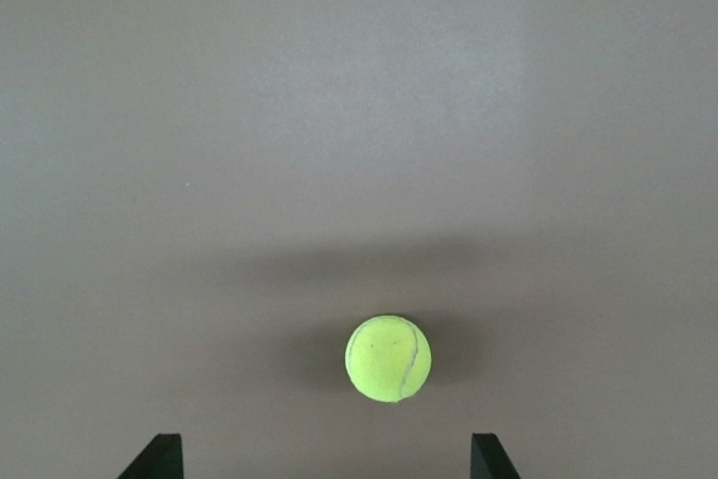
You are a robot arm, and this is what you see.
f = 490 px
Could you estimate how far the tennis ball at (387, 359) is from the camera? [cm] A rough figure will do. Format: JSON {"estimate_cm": 36}
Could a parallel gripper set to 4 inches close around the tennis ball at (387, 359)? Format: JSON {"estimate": true}
